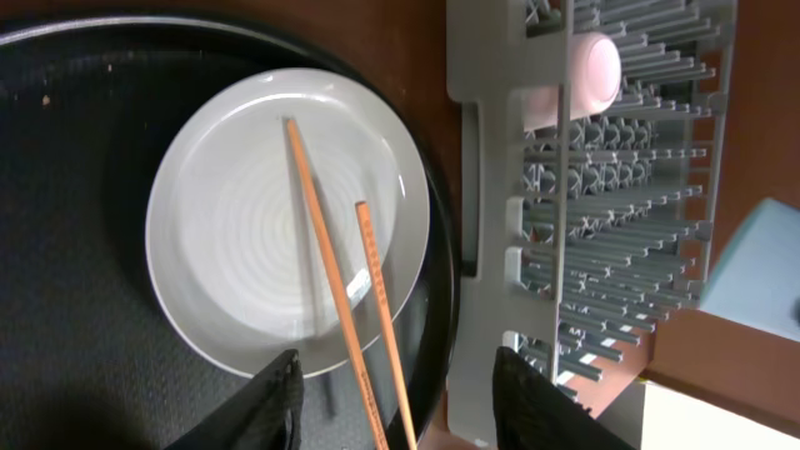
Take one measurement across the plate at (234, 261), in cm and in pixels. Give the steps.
Actual span ≈ 18.3 cm
Opposite edges: (146, 222), (428, 222)
Apparent span = 428 - 146 = 282 px
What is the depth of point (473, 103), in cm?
33.9
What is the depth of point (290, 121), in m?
0.244
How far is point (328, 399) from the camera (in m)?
0.292
